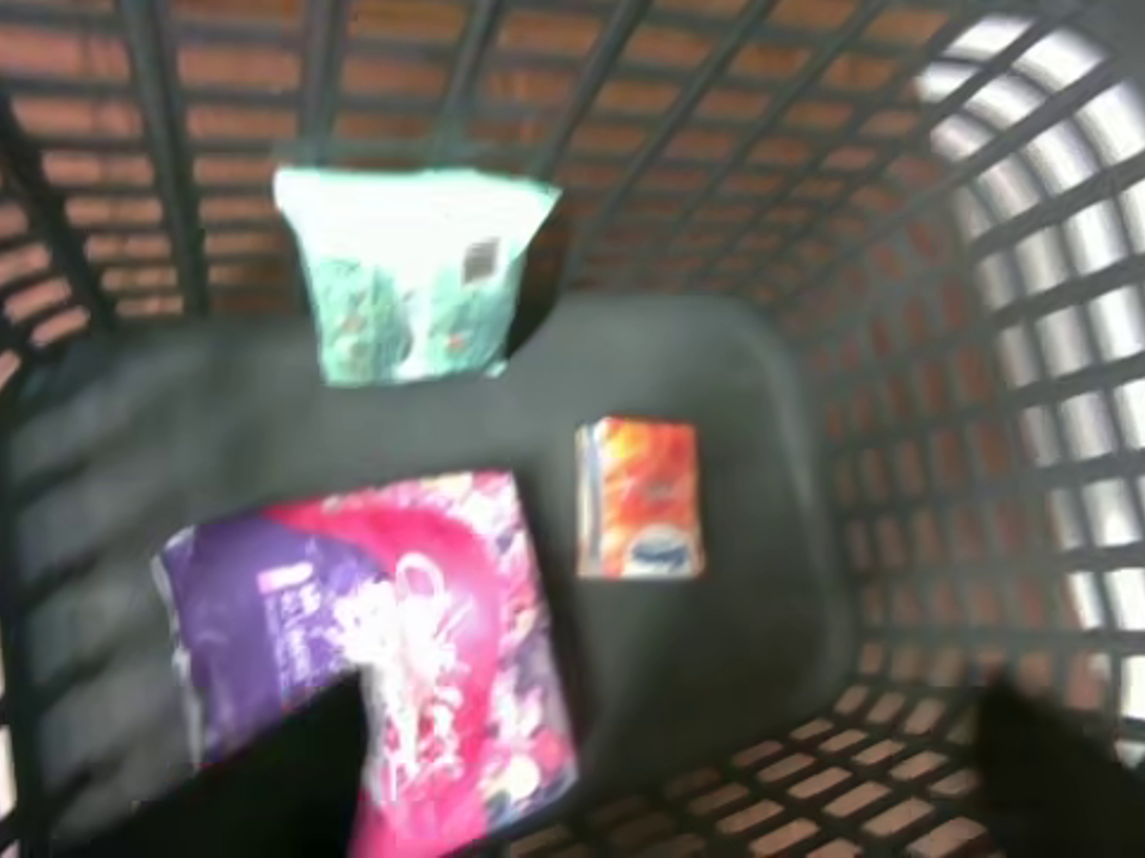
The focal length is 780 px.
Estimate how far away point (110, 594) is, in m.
0.282
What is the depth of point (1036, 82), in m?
0.272
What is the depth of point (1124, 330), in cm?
28.7
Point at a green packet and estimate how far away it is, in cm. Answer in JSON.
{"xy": [416, 270], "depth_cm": 25.9}
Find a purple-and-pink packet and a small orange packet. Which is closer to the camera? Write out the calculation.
Purple-and-pink packet: at (378, 644), depth ≈ 26.3 cm
Small orange packet: at (633, 496), depth ≈ 35.5 cm
Comparison: 26.3 < 35.5
Answer: purple-and-pink packet
